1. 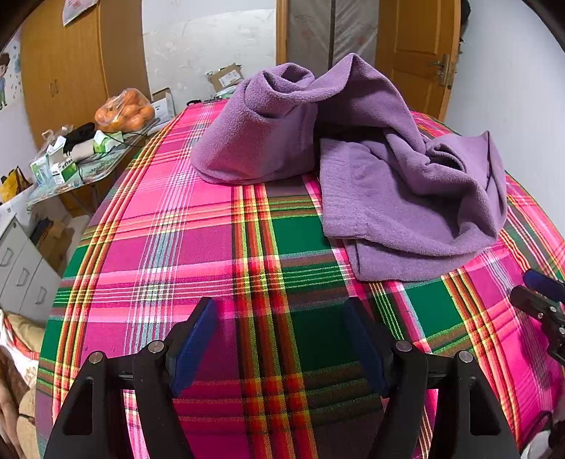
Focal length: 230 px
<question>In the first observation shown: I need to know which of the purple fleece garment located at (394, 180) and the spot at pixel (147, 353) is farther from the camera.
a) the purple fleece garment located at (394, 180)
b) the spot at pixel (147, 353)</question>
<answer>a</answer>
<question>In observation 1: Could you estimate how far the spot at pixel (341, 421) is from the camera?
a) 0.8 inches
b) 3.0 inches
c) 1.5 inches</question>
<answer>b</answer>
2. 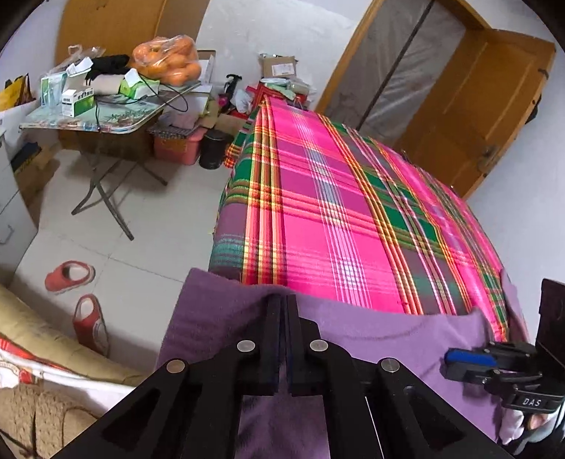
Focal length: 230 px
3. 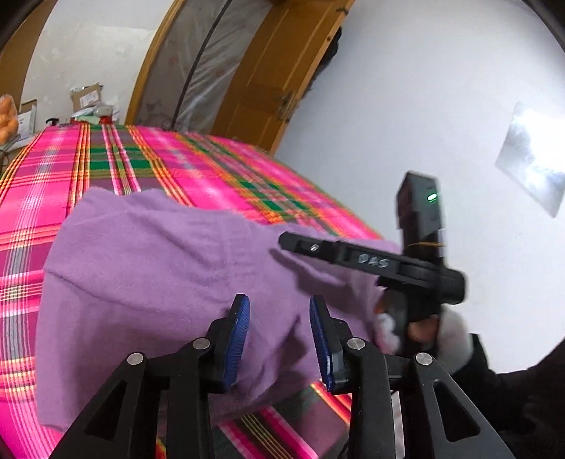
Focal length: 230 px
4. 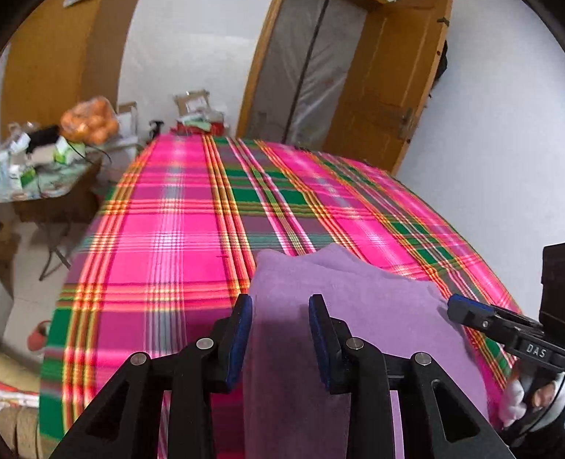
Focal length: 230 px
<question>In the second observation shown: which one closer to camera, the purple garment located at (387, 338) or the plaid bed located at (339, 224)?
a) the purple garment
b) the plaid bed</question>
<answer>a</answer>
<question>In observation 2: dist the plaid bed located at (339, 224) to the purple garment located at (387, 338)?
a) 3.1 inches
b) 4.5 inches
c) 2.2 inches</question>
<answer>b</answer>
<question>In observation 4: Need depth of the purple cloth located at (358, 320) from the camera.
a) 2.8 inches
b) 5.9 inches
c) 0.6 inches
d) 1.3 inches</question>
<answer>b</answer>
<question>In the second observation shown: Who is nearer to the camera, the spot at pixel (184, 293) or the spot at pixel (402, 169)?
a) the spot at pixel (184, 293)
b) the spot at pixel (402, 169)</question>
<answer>a</answer>
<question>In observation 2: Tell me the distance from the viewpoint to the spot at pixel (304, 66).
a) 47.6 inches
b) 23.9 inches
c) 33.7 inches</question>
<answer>a</answer>
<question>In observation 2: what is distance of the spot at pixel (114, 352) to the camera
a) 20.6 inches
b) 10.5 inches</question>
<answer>a</answer>
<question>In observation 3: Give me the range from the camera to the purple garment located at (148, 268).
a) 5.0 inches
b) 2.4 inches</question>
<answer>a</answer>
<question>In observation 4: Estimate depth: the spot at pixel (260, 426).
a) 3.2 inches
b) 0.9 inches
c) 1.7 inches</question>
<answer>a</answer>
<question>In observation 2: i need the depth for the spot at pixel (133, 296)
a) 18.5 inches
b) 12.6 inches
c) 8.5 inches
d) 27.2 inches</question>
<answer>d</answer>
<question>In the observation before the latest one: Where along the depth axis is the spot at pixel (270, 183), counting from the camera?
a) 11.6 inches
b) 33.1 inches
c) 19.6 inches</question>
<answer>c</answer>
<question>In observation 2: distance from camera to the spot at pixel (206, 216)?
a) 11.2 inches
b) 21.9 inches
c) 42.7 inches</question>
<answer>c</answer>
